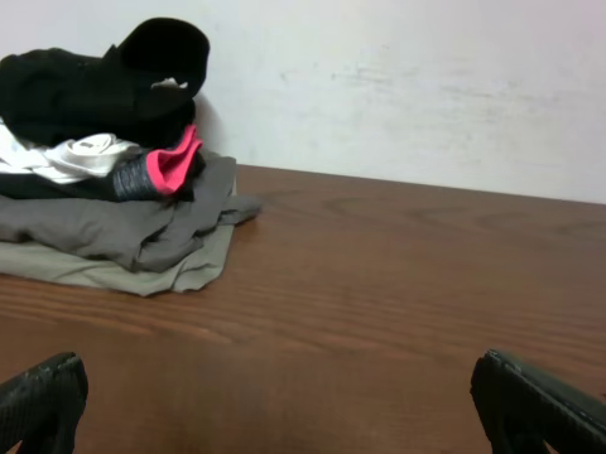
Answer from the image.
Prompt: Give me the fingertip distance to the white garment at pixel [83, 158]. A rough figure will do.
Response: 0.35 m

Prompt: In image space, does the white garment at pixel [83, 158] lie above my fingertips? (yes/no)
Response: Yes

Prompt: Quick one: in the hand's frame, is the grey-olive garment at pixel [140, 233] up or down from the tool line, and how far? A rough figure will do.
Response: Down: 0.08 m

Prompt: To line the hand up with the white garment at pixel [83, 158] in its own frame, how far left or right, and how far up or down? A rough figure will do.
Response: Left: 0.18 m, down: 0.04 m

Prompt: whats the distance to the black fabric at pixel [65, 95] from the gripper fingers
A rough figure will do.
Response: 0.40 m

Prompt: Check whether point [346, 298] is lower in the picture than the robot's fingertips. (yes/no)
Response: No

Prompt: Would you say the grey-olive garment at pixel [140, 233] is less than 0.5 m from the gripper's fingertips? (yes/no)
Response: Yes

